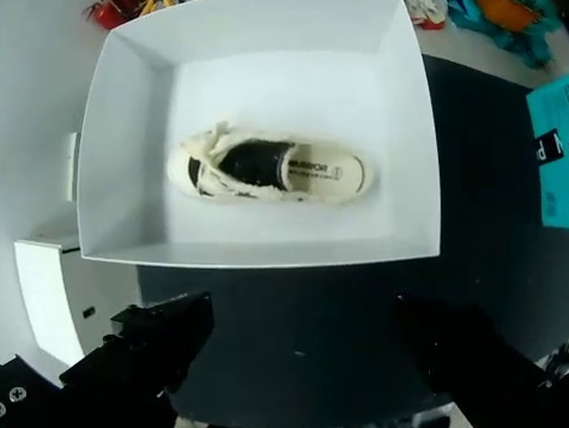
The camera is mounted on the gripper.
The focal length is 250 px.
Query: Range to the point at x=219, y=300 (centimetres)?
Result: Maybe 35.3 centimetres.
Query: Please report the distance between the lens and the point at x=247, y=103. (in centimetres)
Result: The depth is 33.9 centimetres.
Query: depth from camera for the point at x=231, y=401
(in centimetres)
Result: Approximately 36.1 centimetres.
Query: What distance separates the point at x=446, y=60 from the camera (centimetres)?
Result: 32.0 centimetres, roughly.
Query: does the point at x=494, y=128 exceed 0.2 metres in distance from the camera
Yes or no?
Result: Yes.
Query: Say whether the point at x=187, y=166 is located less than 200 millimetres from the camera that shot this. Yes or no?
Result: No.
